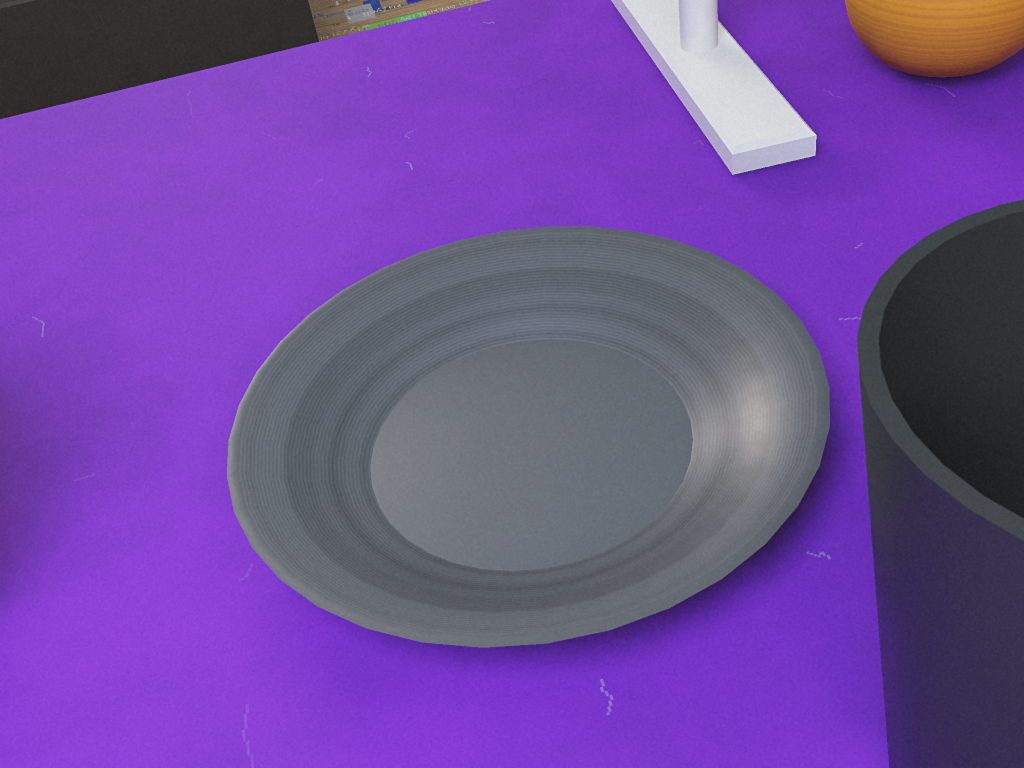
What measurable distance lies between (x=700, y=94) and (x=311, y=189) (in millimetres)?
149

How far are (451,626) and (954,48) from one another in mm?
280

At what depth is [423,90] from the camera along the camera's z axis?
0.481m

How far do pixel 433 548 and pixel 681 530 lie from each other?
62mm

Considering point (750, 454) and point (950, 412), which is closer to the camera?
point (950, 412)

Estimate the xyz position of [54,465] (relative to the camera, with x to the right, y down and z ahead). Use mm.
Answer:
(-134, 24, 335)

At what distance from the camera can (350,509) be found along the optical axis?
11.58 inches

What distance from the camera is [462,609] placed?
0.256 meters

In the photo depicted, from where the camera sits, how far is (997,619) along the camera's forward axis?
15.0 cm

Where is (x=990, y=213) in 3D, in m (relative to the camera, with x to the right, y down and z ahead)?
(0.076, -0.027, 0.183)

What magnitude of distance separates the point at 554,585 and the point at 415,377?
0.092 m

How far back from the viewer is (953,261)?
0.183 metres

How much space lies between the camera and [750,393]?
0.299 metres

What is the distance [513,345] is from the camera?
1.117 ft

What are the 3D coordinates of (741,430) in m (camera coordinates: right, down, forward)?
(0.058, 0.012, 0.292)

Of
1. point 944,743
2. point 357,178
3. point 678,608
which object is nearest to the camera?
point 944,743

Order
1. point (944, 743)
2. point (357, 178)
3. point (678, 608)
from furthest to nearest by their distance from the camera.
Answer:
point (357, 178) > point (678, 608) > point (944, 743)

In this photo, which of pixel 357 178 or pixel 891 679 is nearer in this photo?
pixel 891 679

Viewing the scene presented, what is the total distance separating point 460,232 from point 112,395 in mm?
127

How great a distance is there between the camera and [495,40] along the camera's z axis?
19.96 inches

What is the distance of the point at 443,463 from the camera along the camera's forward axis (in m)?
0.308
